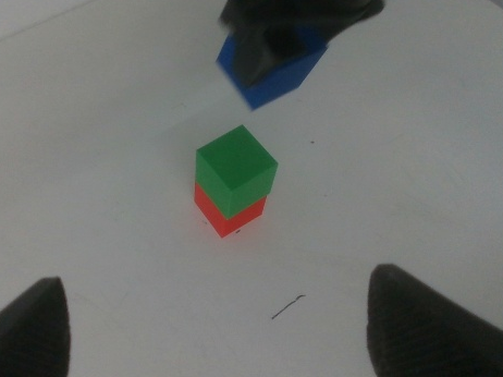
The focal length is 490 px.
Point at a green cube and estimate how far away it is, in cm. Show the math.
Pixel: (235, 165)
Edge pixels: (212, 141), (258, 199)
Apparent span = sqrt((258 - 212)^2 + (199 - 141)^2) = 74 px
Real span ≈ 6.7 cm
Distance = focal length * real span / apparent span = 490 * 6.7 / 74 = 44.4 cm
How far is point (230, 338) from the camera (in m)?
0.43
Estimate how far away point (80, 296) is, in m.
0.45
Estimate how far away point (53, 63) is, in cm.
60.1
